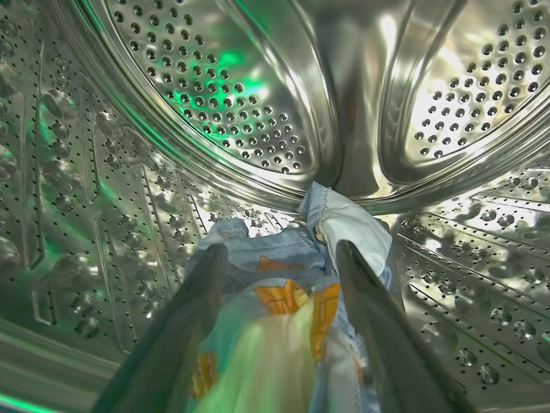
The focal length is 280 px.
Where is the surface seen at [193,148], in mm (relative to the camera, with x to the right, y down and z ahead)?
(-100, -71, 348)

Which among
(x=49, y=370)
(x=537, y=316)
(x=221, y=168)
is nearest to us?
(x=49, y=370)

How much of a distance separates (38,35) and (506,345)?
45.0cm

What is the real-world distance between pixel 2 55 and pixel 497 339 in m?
0.435

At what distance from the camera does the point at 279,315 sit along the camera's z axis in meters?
0.125

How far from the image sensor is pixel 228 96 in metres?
0.319

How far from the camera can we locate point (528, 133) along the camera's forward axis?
27.4 cm

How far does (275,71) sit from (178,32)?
10.0cm

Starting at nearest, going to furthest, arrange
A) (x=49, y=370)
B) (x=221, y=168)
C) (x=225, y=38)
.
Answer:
(x=49, y=370) < (x=225, y=38) < (x=221, y=168)

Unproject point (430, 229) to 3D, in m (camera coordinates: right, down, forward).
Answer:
(0.174, 0.026, 0.308)

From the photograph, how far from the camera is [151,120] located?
0.318 metres

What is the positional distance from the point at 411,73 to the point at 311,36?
0.325ft

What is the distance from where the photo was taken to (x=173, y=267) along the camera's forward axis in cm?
26.1

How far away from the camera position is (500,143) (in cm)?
29.1

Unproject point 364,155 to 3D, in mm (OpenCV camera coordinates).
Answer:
(106, -60, 329)

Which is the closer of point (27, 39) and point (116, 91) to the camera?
point (27, 39)

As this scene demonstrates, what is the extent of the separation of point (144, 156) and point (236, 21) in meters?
0.166

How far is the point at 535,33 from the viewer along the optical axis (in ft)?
0.744

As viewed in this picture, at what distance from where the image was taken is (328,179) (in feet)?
1.174

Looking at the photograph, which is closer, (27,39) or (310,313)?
(310,313)

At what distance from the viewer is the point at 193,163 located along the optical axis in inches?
13.83

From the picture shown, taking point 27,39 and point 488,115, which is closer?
point 27,39

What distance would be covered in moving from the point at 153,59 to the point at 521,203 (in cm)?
39.8
